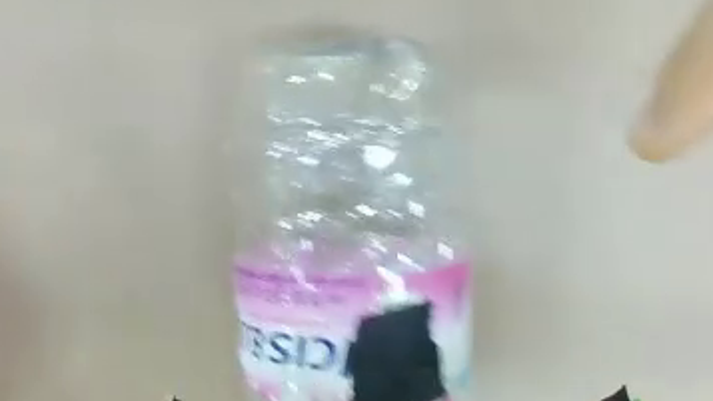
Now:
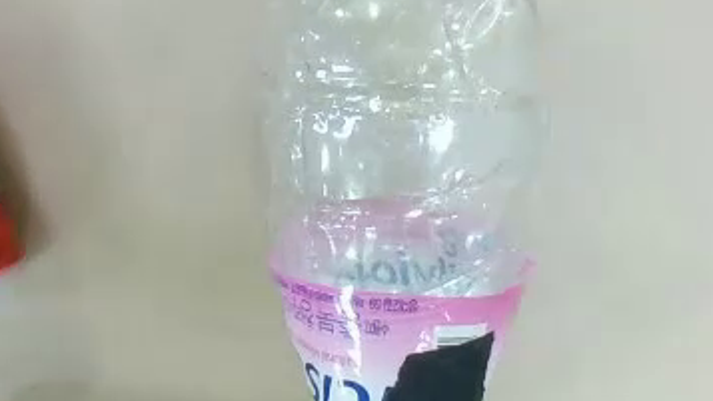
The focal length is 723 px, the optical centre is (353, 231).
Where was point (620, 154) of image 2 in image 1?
[574, 275]
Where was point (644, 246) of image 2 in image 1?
[607, 363]
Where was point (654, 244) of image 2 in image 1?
[617, 360]
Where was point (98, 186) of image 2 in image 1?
[38, 355]
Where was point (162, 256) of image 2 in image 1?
out of view
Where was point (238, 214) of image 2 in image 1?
[184, 375]
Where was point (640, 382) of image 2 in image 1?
out of view
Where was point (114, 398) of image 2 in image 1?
out of view
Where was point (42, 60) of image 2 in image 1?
out of view
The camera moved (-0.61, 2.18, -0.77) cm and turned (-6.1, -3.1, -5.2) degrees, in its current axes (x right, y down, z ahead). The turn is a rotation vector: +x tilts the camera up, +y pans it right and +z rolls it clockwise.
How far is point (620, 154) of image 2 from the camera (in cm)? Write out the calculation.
Match in image 1: (574, 275)
Lens distortion: too large to triangulate
Estimated depth ≈ 21.6 cm
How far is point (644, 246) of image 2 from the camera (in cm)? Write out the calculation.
Match in image 1: (607, 363)
Lens distortion: too large to triangulate
Estimated depth ≈ 22.5 cm
